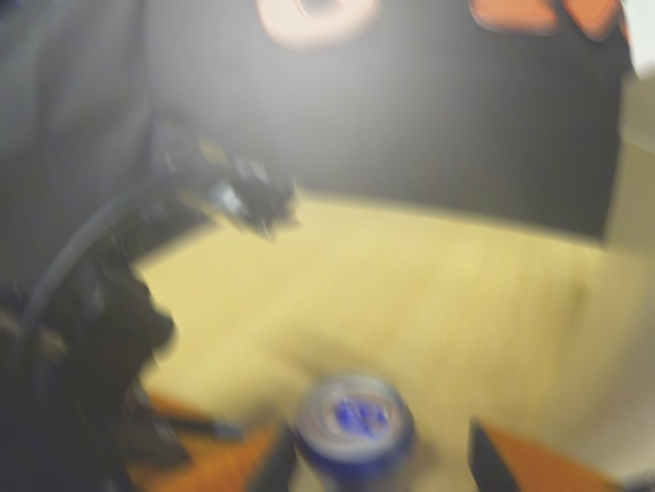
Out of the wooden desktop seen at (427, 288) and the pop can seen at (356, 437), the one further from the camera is the wooden desktop.
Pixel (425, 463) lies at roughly 198 mm from the camera.
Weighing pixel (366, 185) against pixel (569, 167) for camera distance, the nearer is pixel (569, 167).
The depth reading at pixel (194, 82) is 569 mm.
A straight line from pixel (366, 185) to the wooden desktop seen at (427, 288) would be 304 mm long.
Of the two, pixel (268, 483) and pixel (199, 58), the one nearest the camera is pixel (268, 483).
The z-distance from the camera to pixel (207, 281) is 495 mm.
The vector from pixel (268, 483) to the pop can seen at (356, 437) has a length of 57 mm.
